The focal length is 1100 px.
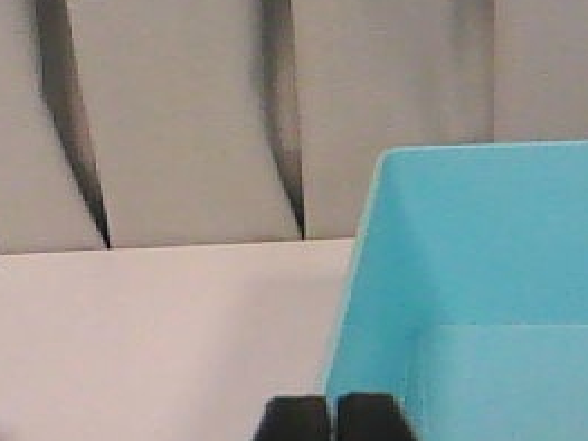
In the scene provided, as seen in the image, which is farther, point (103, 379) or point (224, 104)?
point (224, 104)

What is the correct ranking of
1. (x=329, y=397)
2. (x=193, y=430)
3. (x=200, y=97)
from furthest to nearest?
(x=200, y=97), (x=193, y=430), (x=329, y=397)

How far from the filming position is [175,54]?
64.5 centimetres

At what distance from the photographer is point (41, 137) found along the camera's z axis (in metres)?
0.682

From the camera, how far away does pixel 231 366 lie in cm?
59.9

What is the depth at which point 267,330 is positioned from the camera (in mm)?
627

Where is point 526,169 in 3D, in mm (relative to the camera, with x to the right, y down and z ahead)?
(116, -26, 545)

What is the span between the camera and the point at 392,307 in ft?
1.663

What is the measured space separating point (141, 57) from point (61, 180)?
10.5 centimetres

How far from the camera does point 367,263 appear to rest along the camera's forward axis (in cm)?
46.1

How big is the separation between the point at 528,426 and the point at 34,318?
0.304m

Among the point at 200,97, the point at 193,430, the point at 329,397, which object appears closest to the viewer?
the point at 329,397

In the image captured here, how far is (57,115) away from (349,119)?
0.598 ft

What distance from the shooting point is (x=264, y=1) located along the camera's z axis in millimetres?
645

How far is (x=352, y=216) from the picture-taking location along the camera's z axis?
0.702 metres

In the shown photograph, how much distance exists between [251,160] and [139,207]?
0.267 feet

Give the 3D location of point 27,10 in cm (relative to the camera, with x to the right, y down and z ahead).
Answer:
(-15.5, -12.2, 64.6)

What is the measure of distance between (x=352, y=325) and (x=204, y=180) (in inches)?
11.63

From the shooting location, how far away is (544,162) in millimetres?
542

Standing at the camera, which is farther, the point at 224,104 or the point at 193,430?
the point at 224,104

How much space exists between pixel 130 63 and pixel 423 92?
0.573ft

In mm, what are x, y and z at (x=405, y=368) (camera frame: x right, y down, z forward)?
(55, 73, 541)

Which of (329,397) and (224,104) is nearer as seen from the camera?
(329,397)
